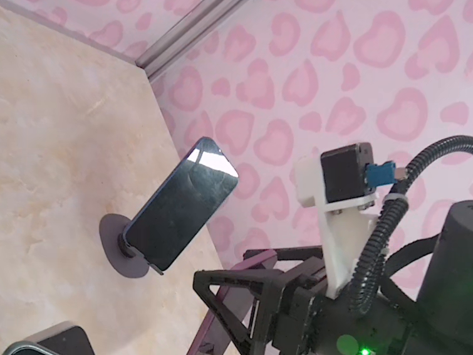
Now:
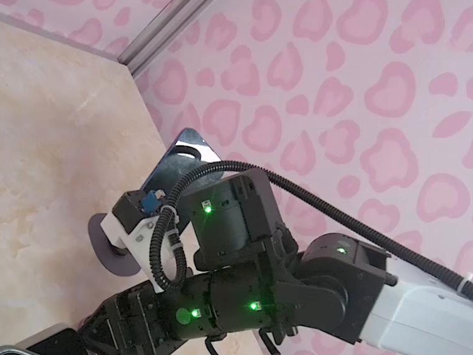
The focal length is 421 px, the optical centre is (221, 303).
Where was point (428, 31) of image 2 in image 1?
[443, 60]
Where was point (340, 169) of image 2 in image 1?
hidden
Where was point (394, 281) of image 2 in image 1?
moved
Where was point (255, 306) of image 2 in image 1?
moved
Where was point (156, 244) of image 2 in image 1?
moved
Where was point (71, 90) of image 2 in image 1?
[89, 89]
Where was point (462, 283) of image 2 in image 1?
moved
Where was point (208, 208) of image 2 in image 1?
moved
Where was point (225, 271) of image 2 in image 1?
moved
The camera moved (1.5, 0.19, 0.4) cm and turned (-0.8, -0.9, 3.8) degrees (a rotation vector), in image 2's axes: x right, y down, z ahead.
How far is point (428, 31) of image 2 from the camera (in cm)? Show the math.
Match in image 1: (443, 60)
Lens distortion: small, but non-square pixels can throw off triangulation
Estimated depth ≈ 59.6 cm
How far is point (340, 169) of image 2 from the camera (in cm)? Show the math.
Match in image 1: hidden, so can't triangulate
Estimated depth ≈ 69.2 cm
